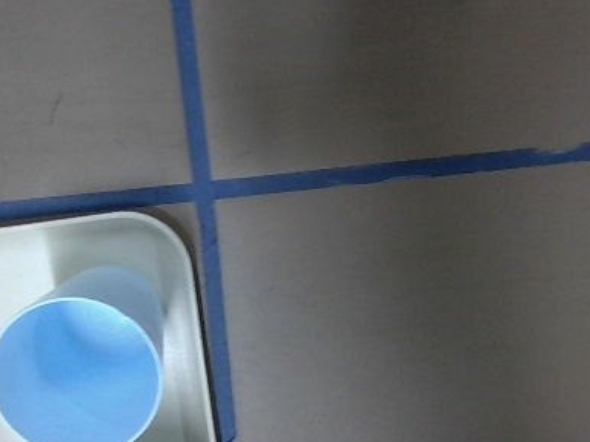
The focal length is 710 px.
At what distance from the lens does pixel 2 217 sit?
0.370 metres

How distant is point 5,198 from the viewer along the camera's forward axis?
367 mm

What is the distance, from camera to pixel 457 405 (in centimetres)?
41.5

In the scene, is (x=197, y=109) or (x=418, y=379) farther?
(x=418, y=379)

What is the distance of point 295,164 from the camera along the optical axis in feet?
1.228

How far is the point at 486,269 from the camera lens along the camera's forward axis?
39.6 centimetres

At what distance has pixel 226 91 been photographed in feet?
1.189

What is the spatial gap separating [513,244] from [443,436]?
121mm

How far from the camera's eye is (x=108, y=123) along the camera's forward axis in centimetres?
36.2

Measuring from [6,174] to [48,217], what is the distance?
0.099ft

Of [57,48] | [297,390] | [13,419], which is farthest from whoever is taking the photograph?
[297,390]

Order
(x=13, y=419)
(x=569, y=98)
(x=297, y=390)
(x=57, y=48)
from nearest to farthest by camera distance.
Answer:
(x=13, y=419) < (x=57, y=48) < (x=569, y=98) < (x=297, y=390)

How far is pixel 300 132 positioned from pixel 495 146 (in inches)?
4.03

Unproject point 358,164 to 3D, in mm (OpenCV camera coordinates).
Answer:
(33, -29, 377)

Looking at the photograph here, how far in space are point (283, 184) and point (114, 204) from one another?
0.090 m

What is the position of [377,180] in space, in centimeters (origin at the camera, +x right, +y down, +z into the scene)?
(4.3, -2.1, 37.9)

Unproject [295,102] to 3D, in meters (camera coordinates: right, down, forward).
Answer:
(0.000, -0.061, 0.366)

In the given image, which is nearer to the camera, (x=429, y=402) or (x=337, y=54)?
(x=337, y=54)

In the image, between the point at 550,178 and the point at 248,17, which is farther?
the point at 550,178

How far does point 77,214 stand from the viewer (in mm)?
372

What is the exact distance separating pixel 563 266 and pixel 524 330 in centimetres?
4.2

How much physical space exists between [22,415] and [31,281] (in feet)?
0.277

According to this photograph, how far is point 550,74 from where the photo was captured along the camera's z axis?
1.221 ft
